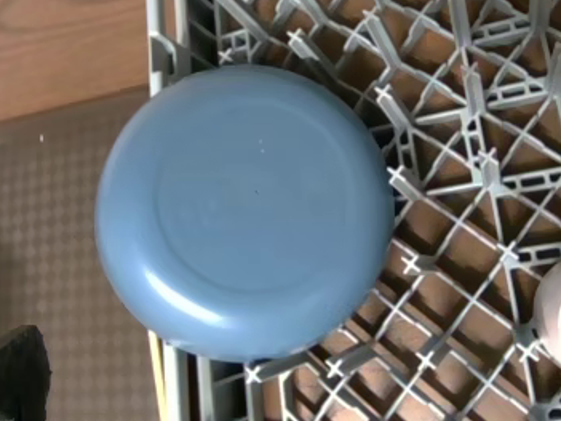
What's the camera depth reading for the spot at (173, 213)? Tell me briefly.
Looks like 307 mm.
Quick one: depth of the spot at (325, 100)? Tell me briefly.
Maybe 331 mm.
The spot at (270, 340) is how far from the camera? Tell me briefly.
Looks like 308 mm.
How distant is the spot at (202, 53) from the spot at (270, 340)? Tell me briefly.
252 mm
